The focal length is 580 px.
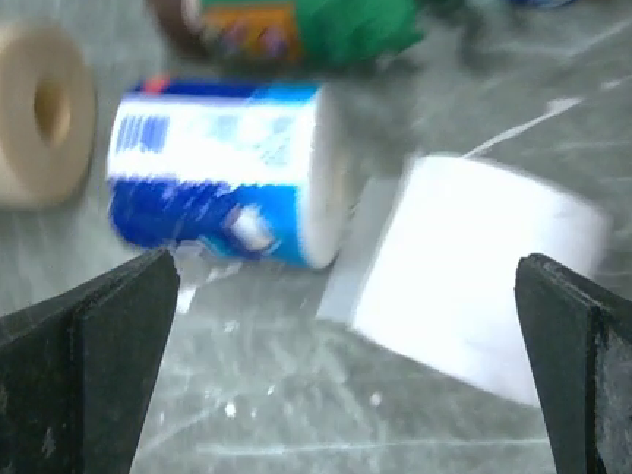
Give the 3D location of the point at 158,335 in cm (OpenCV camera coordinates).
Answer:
(-3.7, 2.3, 14.2)

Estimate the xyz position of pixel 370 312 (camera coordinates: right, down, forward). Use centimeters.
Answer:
(2.7, 3.7, 28.6)

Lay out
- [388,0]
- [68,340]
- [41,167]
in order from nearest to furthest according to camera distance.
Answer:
[68,340] < [388,0] < [41,167]

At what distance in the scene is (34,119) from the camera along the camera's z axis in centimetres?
35.8

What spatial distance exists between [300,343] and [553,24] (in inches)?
10.93

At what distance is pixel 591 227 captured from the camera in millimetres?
270

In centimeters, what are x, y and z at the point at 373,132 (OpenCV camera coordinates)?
(4.0, -7.2, 39.1)

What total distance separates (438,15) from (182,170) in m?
0.22

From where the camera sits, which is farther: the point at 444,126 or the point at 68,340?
the point at 444,126

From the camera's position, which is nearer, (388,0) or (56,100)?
(388,0)

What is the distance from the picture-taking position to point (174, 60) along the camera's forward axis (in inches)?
16.73

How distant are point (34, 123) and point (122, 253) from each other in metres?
0.10

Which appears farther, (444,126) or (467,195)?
(444,126)

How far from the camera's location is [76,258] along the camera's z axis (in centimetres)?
42.1

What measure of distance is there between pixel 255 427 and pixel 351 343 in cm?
8.2

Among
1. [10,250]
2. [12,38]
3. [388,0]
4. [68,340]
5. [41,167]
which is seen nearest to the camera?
[68,340]

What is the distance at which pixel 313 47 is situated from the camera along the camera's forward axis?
34.2 cm

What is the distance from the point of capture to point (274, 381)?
385 millimetres

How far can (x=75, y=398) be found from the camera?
0.10 metres

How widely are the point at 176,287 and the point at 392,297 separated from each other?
5.64 inches

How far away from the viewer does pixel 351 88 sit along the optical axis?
0.40 meters

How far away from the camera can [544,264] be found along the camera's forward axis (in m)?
0.13

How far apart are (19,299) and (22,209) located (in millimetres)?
64
